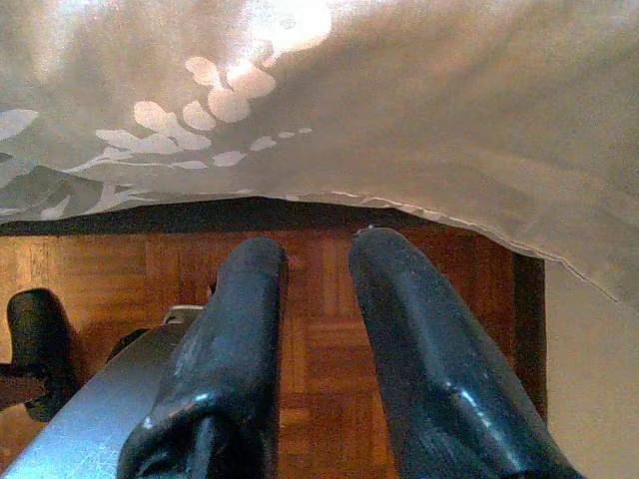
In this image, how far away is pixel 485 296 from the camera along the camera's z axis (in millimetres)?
712

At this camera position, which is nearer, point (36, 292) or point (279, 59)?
point (279, 59)

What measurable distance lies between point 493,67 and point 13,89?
214 millimetres

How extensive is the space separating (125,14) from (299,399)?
2.154 feet

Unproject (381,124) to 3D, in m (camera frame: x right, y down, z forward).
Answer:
(0.034, -0.060, 0.215)

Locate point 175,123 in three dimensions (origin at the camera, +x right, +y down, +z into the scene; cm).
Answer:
(-7.0, -5.5, 19.7)

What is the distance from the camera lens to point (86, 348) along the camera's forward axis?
0.642 meters

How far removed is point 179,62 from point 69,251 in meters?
0.573

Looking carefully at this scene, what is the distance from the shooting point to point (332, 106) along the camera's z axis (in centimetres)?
19.9

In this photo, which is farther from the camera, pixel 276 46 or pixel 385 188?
pixel 385 188

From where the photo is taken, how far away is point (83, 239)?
2.064ft

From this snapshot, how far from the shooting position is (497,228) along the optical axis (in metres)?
0.315

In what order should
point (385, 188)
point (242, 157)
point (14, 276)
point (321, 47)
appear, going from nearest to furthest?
point (321, 47) < point (242, 157) < point (385, 188) < point (14, 276)

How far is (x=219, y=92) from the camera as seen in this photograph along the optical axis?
18.0 centimetres

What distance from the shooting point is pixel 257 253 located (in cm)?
8.7

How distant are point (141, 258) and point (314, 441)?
1.419 ft

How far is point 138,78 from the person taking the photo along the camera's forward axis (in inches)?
6.94

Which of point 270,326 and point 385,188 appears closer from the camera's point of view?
point 270,326

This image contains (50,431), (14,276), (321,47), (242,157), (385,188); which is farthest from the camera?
(14,276)

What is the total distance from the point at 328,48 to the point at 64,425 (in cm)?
16.5

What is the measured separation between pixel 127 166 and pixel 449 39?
0.610ft

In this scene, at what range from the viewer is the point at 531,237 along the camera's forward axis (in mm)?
308

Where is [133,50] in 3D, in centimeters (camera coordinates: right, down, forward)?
(-7.7, -7.7, 16.5)
